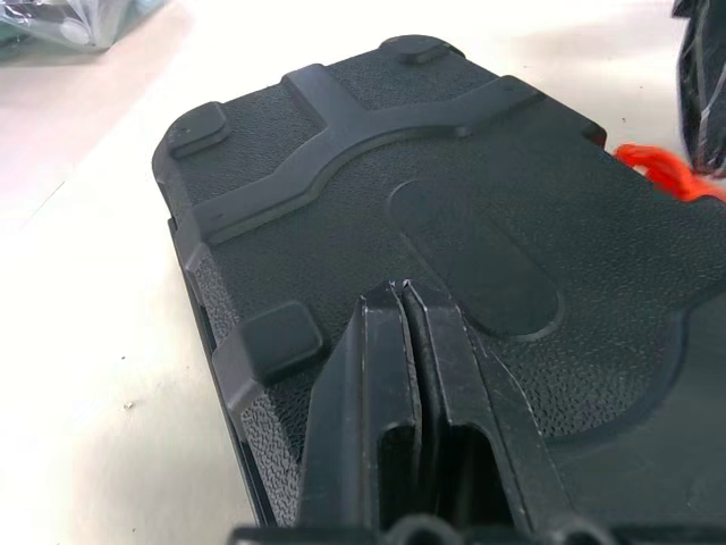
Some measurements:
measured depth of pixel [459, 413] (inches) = 2.3
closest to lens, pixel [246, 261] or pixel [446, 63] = pixel [246, 261]
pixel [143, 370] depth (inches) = 7.0
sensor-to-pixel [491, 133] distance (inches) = 5.8
